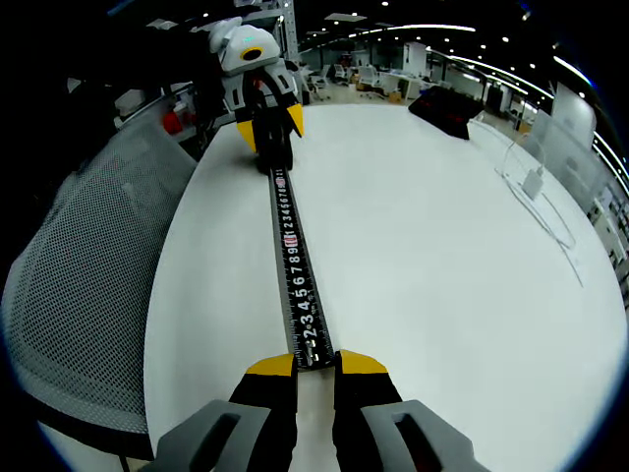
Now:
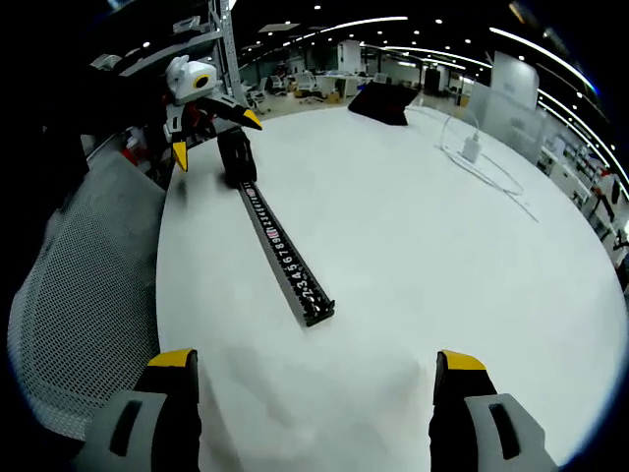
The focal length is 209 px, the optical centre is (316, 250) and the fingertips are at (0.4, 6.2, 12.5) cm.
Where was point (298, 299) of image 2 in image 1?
[296, 337]
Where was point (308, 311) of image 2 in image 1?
[302, 355]
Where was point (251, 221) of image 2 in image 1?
[271, 218]
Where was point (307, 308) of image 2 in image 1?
[303, 352]
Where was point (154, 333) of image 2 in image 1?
[143, 319]
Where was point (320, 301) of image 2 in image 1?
[322, 349]
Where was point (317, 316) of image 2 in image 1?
[313, 365]
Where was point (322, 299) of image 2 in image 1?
[325, 348]
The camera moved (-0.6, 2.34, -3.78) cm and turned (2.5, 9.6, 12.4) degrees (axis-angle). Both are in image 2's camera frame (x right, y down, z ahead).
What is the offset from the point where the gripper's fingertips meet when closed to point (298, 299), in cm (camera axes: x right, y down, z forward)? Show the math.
Same point in image 1: (296, 337)
Lens distortion: small
Without the rotation = (296, 337) rotated by (-2.5, -9.6, -12.4) degrees = (281, 356)
Disparity in y = 356 − 299 = 57 px
Pixels from centre = 356 − 250 = 106 px
Depth = (focal length × move down − pixels from centre × move ahead) / disparity = (209 × 2.34 − 106 × (-3.78)) / 57 = (489.06 − (-400.68)) / 57 = 889.74 / 57 = 15.6 cm
Right of the camera ≈ -1.4 cm
Down from the camera ≈ 3.8 cm
Offset = (right, down, depth) − fingertips = (-1.4, 3.8, 15.6) − (0.4, 6.2, 12.5) = (-1.8, -2.4, 3.1) cm
If I closed now, would that point be between the fingertips? no
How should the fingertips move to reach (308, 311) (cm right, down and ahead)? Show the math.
Same point in image 1: (302, 355)
Lens distortion: too large to triangulate
Depth ≈ 15.3 cm
Right of the camera = (x − centre x) × depth / focal length = (308 − 316) × 15.3 / 209 = -0.6 cm
Down from the camera = (y − centre y) × depth / focal length = (311 − 250) × 15.3 / 209 = 4.5 cm
Offset = (right, down, depth) − fingertips = (-0.6, 4.5, 15.3) − (0.4, 6.2, 12.5) = (-1.0, -1.7, 2.8) cm
If I closed now, would that point be between the fingertips? no
